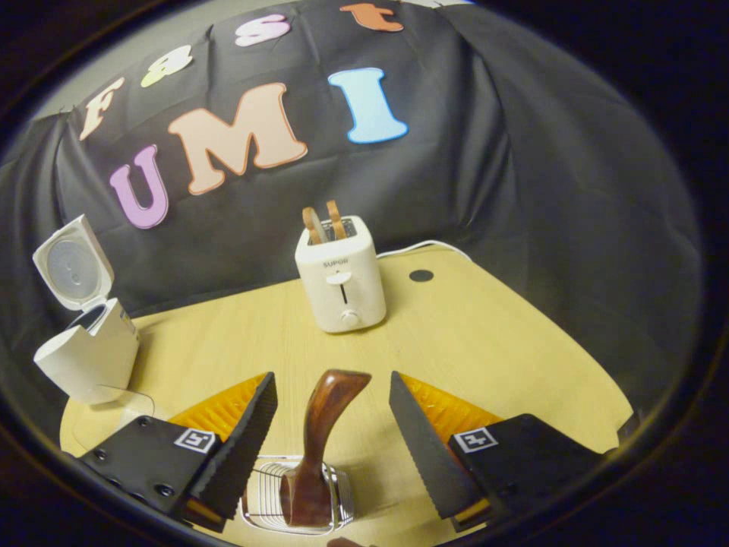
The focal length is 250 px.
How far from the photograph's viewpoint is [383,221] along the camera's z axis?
2.206 ft

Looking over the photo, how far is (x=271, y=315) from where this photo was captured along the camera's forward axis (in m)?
0.50

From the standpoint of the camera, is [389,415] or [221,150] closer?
[389,415]

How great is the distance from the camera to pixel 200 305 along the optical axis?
1.979 feet

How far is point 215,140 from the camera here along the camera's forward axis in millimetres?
490

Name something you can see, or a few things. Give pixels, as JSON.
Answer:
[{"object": "chopstick holder", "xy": [339, 494]}]

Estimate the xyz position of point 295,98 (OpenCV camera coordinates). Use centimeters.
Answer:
(-17.2, -55.8, 49.1)

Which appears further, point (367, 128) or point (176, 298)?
point (176, 298)

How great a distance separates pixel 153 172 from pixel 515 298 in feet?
3.41

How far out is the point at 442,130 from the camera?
564 mm

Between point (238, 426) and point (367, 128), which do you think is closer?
point (238, 426)

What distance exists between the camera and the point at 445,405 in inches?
4.09

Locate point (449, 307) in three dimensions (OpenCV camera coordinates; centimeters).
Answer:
(16.1, 7.0, 43.5)

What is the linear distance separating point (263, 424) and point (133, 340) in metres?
0.56

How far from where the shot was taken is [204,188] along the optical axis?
55.4 cm

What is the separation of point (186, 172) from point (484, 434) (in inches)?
32.55

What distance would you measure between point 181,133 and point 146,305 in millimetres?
731

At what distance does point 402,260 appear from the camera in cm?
65.0
